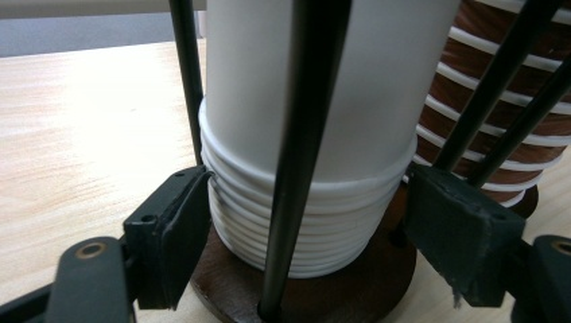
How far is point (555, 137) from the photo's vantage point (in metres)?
0.11

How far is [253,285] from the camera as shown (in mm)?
108

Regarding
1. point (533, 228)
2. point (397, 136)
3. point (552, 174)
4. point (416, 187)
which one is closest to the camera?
point (397, 136)

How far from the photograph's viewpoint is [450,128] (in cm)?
12.6

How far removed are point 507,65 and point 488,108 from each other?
0.01 metres

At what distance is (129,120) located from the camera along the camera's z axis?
190 millimetres

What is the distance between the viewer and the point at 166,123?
0.629 feet

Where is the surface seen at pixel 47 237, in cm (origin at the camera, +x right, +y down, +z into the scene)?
(-10.3, 3.3, 12.6)

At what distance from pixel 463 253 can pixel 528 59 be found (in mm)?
74

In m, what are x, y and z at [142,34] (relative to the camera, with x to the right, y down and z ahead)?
(-0.911, -0.815, 1.862)

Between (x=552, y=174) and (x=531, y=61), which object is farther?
(x=552, y=174)

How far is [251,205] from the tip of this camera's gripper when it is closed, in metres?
0.04

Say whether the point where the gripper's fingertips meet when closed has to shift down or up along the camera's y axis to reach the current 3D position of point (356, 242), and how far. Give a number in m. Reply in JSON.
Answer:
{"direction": "down", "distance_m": 0.018}

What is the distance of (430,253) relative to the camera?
0.270 ft

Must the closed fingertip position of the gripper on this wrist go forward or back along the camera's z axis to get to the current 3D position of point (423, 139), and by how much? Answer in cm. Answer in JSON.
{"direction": "forward", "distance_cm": 2.3}

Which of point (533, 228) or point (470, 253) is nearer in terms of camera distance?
point (470, 253)

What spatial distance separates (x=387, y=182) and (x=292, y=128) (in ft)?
0.14

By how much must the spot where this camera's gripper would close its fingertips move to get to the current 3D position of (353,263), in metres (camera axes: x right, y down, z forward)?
(0.018, 0.035, 0.007)

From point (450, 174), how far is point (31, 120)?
23.0 cm

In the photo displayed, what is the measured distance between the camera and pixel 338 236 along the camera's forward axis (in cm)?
7.9

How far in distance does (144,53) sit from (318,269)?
25.2 centimetres

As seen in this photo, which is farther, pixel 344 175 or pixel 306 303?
pixel 306 303

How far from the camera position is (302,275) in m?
0.11

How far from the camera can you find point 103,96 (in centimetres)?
20.8

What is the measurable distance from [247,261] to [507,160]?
0.381ft

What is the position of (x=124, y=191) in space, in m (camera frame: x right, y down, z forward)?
(-0.081, 0.016, 0.148)

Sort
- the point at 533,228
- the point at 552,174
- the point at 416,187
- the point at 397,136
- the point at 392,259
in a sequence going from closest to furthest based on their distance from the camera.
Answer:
the point at 397,136 < the point at 416,187 < the point at 392,259 < the point at 533,228 < the point at 552,174
